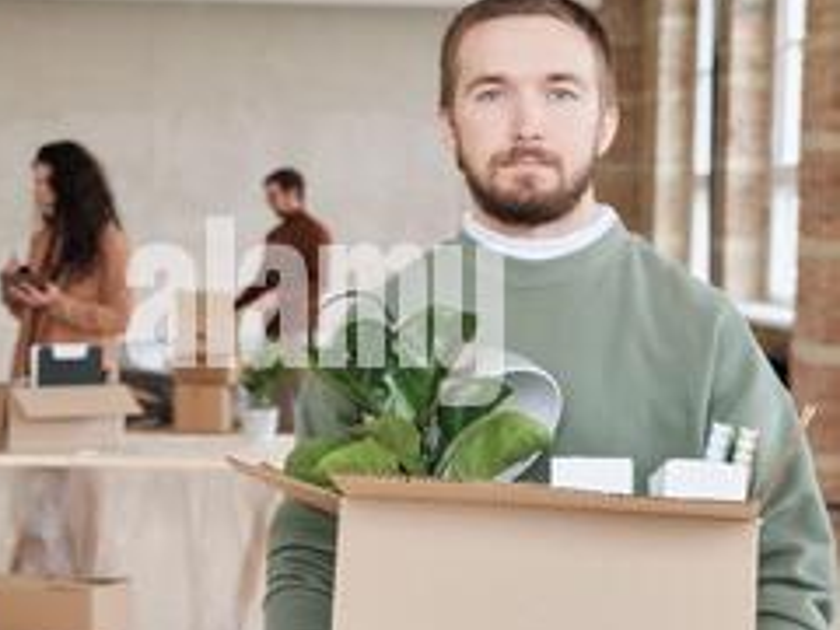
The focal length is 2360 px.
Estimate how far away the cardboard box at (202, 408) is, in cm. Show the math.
Endpoints: (172, 404), (233, 404)
Physical size ≈ 17.4 cm
Size in pixels = 233 - 172 = 61 px
Depth = focal length * physical size / size in pixels = 2360 * 17.4 / 61 = 673.2 cm
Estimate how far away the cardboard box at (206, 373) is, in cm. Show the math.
Endpoints: (172, 368), (240, 373)
Physical size ≈ 19.3 cm
Size in pixels = sqrt((240 - 172)^2 + (373 - 368)^2) = 68 px
Depth = focal length * physical size / size in pixels = 2360 * 19.3 / 68 = 669.8 cm
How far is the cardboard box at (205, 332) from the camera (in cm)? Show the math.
Endpoints: (210, 290), (210, 365)
Physical size ≈ 21.8 cm
Size in pixels = 365 - 290 = 75 px
Depth = focal length * physical size / size in pixels = 2360 * 21.8 / 75 = 686.0 cm
